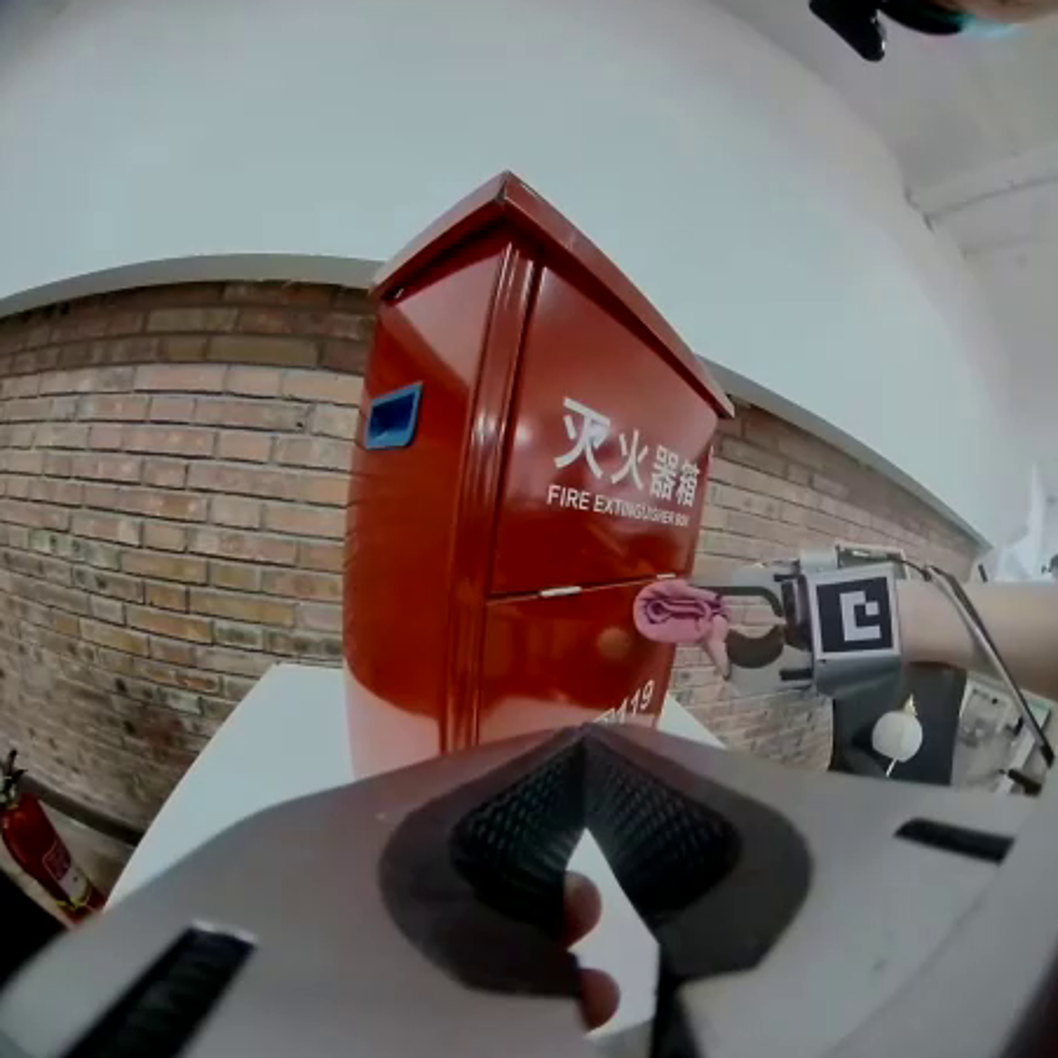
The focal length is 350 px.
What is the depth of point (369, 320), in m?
0.509
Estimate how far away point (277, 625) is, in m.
0.540
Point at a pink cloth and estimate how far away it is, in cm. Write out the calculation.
Pixel: (672, 613)
Endpoints: (678, 643), (705, 588)
Apparent span = √((705 − 678)² + (643 − 588)²) = 61 px
Real span ≈ 5.2 cm
Depth = focal length × real span / apparent span = 350 × 5.2 / 61 = 29.8 cm
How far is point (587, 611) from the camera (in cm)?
26.2
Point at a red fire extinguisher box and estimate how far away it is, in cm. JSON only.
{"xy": [538, 421], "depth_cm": 18.8}
